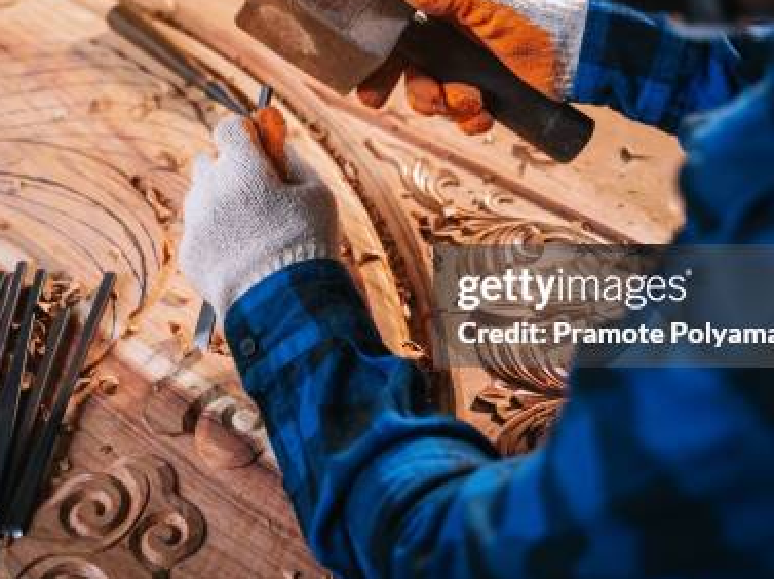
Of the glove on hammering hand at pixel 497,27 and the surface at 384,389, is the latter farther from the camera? Nope
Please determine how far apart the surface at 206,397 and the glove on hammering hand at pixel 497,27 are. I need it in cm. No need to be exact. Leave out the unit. 34
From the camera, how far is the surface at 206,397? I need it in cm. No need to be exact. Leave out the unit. 89
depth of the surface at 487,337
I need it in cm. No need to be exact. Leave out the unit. 92
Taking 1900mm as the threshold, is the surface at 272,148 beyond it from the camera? Nope
